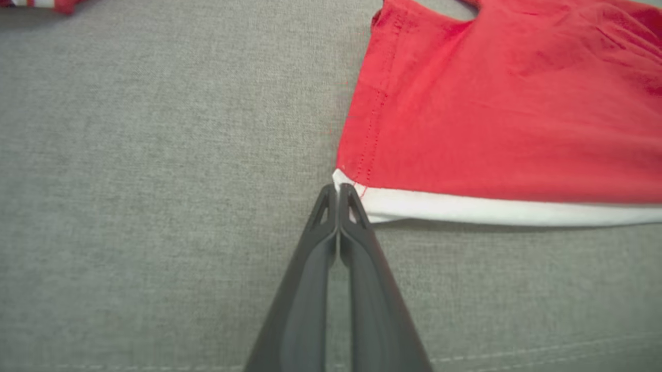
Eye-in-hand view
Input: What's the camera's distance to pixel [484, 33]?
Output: 17.7 centimeters
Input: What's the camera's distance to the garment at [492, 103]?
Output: 15.2 centimeters
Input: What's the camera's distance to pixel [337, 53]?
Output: 15.7 centimeters
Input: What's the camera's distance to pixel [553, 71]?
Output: 17.6 centimeters
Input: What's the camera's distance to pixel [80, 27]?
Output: 14.4 centimeters
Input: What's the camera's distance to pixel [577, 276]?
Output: 11.7 centimeters
